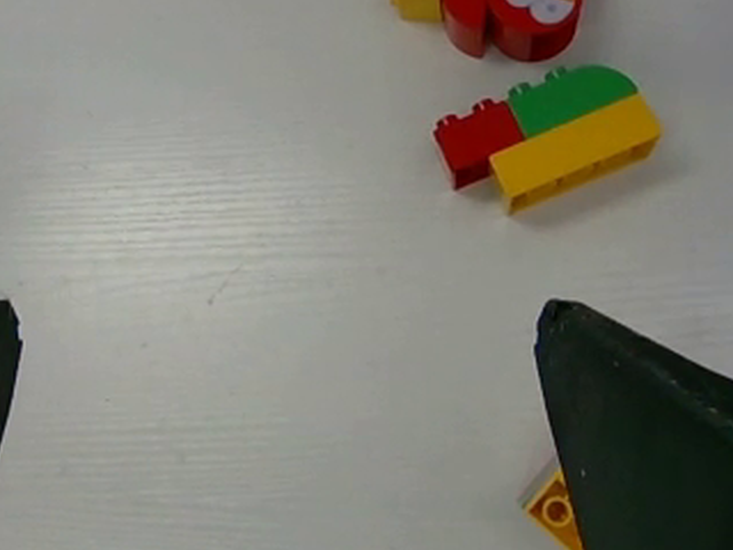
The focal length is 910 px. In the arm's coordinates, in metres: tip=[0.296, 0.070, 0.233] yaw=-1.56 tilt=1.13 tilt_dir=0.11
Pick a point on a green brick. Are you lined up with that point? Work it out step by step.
Green brick: at (571, 92)
Spot straight below the gripper: (400, 389)
Error right in the picture ~ 0.074 m
Error up in the picture ~ 0.111 m
Picture right, in the arm's axes = (cos(yaw), sin(yaw)) = (cos(-1.56), sin(-1.56)) = (0.011, -1.000)
Picture up, in the arm's axes = (-sin(yaw), cos(yaw)) = (1.000, 0.011)
Move = error right * picture right + error up * picture up = 0.074 * (0.011, -1.000) + 0.111 * (1.000, 0.011) = (0.112, -0.073) m
Goal = tip + move = (0.296, 0.070) + (0.112, -0.073) = (0.408, -0.003) m
Distance to move = sqrt(0.112**2 + (-0.073)**2) = 0.134 m
Lined up (within 0.02 m)? 0.134 >= 0.02, so no
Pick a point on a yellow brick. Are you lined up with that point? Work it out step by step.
Yellow brick: at (612, 138)
Spot straight below the gripper: (400, 389)
Error right in the picture ~ 0.088 m
Error up in the picture ~ 0.091 m
Picture right, in the arm's axes = (cos(yaw), sin(yaw)) = (cos(-1.56), sin(-1.56)) = (0.011, -1.000)
Picture up, in the arm's axes = (-sin(yaw), cos(yaw)) = (1.000, 0.011)
Move = error right * picture right + error up * picture up = 0.088 * (0.011, -1.000) + 0.091 * (1.000, 0.011) = (0.092, -0.087) m
Goal = tip + move = (0.296, 0.070) + (0.092, -0.087) = (0.388, -0.017) m
Distance to move = sqrt(0.092**2 + (-0.087)**2) = 0.127 m
Lined up (within 0.02 m)? 0.127 >= 0.02, so no
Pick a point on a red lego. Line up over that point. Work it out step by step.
Red lego: at (470, 138)
Spot straight below the gripper: (400, 389)
Error right in the picture ~ 0.035 m
Error up in the picture ~ 0.096 m
Picture right, in the arm's axes = (cos(yaw), sin(yaw)) = (cos(-1.56), sin(-1.56)) = (0.011, -1.000)
Picture up, in the arm's axes = (-sin(yaw), cos(yaw)) = (1.000, 0.011)
Move = error right * picture right + error up * picture up = 0.035 * (0.011, -1.000) + 0.096 * (1.000, 0.011) = (0.096, -0.034) m
Goal = tip + move = (0.296, 0.070) + (0.096, -0.034) = (0.392, 0.036) m
Distance to move = sqrt(0.096**2 + (-0.034)**2) = 0.102 m
Already lined up (within 0.02 m)? 0.102 >= 0.02, so no
